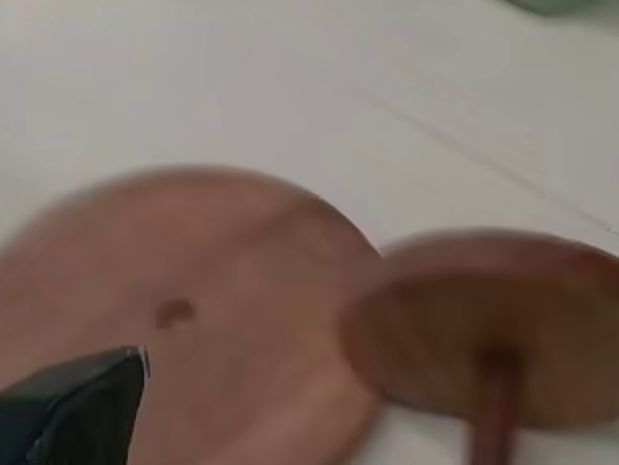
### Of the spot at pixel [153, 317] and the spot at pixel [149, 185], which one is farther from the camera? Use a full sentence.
Measured from the camera, the farther of the spot at pixel [149, 185] and the spot at pixel [153, 317] is the spot at pixel [149, 185].

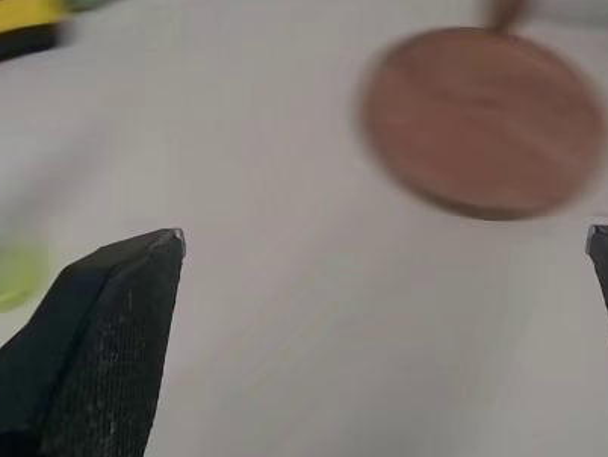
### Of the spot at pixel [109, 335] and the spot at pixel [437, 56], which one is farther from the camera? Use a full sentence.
Measured from the camera, the farther of the spot at pixel [437, 56] and the spot at pixel [109, 335] is the spot at pixel [437, 56].

